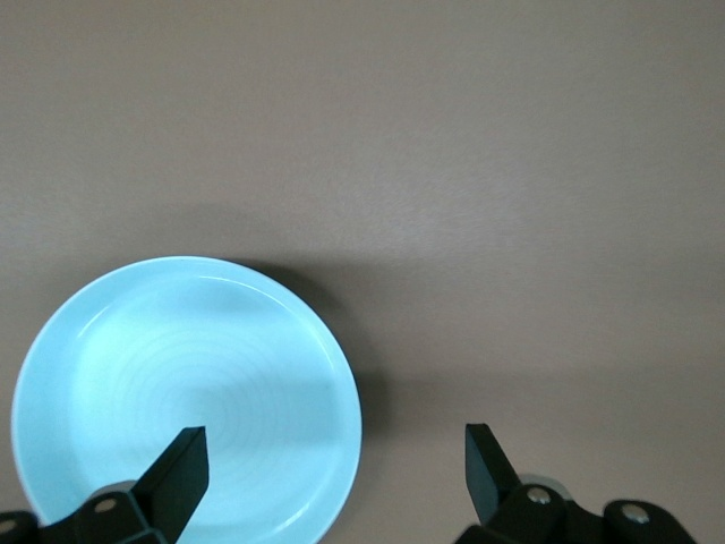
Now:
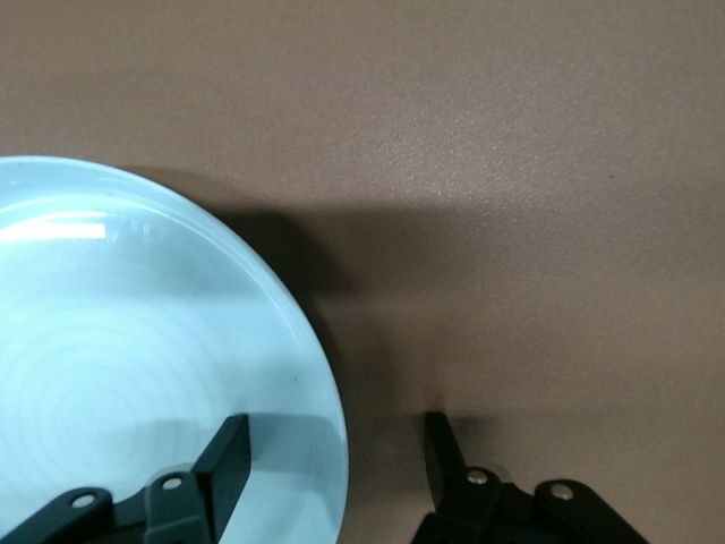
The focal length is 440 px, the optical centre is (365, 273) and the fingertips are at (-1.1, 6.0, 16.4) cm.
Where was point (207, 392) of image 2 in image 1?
[265, 381]
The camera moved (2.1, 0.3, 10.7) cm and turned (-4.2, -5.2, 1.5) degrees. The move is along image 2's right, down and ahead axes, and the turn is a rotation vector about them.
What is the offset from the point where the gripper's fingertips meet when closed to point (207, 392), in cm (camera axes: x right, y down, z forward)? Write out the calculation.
Same point in image 1: (265, 381)
Lens distortion: small
With the camera's turn undone = (265, 381) rotated by (4.2, 5.2, -1.5) degrees = (310, 348)
Shift in x = 310 − 207 = 103 px
Pixels from centre = 310 − 365 = -55 px
Depth = (focal length × move right − pixels from centre × move ahead) ÷ shift = (440 × 2.1 − (-55) × 10.7) ÷ 103 = (924 − (-588.5)) ÷ 103 = 1512.5 ÷ 103 = 14.7 cm
Right of the camera = (x − centre x) × depth ÷ focal length = (207 − 365) × 14.7 ÷ 440 = -5.3 cm
Down from the camera = (y − centre y) × depth ÷ focal length = (392 − 273) × 14.7 ÷ 440 = 4.0 cm
Offset = (right, down, depth) − fingertips = (-5.3, 4.0, 14.7) − (-1.1, 6.0, 16.4) = (-4.2, -2.0, -1.7) cm
Between the fingers? no
